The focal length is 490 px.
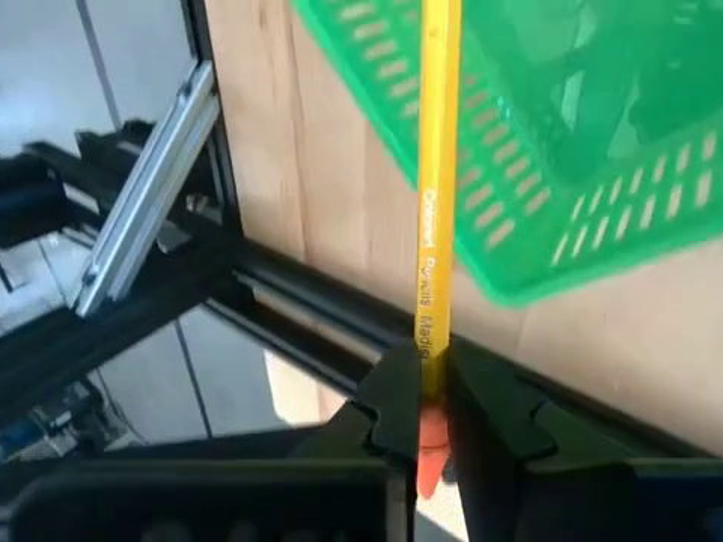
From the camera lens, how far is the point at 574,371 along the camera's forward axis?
0.701ft

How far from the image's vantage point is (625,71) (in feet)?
0.485

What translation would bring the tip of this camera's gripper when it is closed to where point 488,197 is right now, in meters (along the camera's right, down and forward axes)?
(0.025, -0.043, 0.049)

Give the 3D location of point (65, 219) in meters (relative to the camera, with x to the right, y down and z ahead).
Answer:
(-0.270, -0.047, 0.461)

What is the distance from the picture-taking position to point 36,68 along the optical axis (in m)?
2.071

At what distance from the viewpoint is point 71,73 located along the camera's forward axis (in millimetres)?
1883

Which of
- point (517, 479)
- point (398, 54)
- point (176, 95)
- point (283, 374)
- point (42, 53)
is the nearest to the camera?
point (517, 479)

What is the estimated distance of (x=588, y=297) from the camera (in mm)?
193

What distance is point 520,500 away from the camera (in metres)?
0.062

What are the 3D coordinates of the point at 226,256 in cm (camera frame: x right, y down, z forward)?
(-8.5, -0.9, 31.7)

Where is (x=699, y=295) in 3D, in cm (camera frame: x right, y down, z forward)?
(11.9, 0.9, 16.5)

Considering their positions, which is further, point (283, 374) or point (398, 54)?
point (283, 374)

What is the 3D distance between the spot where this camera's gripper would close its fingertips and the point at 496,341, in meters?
0.136

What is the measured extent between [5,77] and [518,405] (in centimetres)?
291.9

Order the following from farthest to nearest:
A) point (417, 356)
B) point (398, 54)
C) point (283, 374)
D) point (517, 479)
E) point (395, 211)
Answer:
1. point (283, 374)
2. point (395, 211)
3. point (398, 54)
4. point (417, 356)
5. point (517, 479)

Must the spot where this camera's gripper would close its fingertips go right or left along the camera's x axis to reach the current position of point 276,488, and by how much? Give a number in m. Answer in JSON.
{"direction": "left", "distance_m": 0.023}

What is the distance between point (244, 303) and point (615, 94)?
25.9cm

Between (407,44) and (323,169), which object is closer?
(407,44)

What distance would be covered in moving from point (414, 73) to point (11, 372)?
22.8 cm

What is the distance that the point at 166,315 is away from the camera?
0.950 ft

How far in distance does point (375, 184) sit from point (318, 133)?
3.9 cm

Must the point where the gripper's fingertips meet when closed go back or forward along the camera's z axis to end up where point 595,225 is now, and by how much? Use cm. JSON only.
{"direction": "forward", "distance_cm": 3.4}

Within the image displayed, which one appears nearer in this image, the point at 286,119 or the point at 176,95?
the point at 286,119

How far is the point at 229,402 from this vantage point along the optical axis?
8.117 feet

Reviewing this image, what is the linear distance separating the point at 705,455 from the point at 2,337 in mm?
327

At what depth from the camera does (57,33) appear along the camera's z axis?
182.5 cm

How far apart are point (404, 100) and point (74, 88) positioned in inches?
85.60
